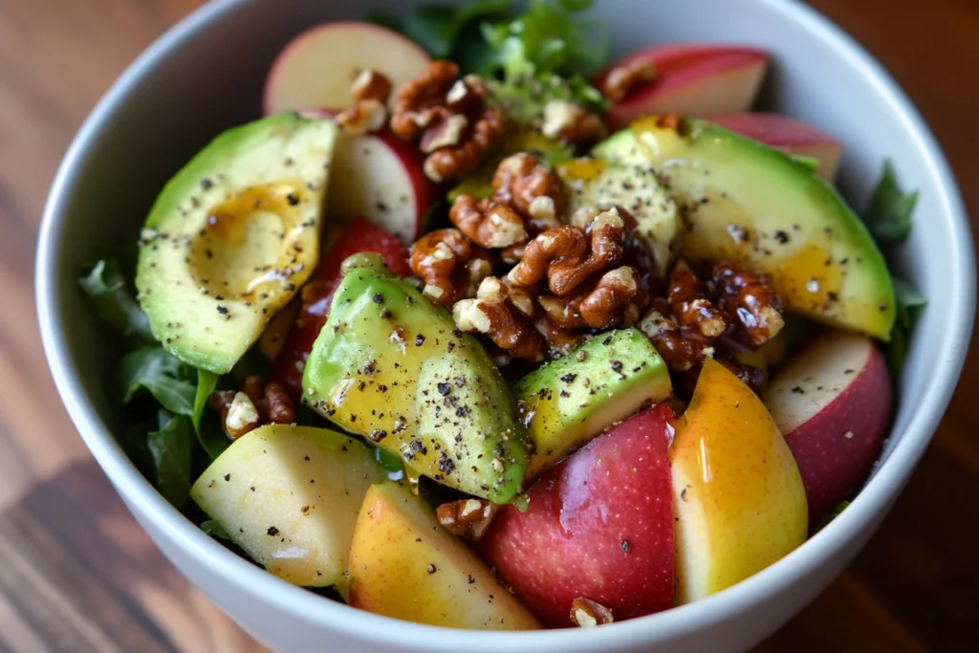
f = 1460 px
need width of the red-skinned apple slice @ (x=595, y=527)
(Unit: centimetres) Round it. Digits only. 5
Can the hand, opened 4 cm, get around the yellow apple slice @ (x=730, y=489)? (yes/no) yes
